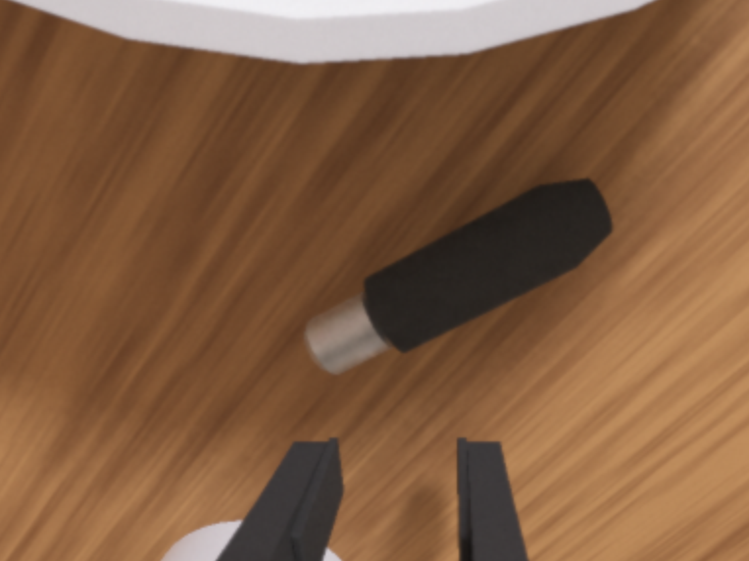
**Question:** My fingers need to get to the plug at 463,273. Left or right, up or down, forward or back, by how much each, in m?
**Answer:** Right by 0.011m; up by 0.038m; back by 0.003m

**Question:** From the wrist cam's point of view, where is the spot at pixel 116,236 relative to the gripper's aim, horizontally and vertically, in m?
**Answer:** Left by 0.049m; up by 0.041m

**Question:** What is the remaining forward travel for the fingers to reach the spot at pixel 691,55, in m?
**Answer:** About 0.013m

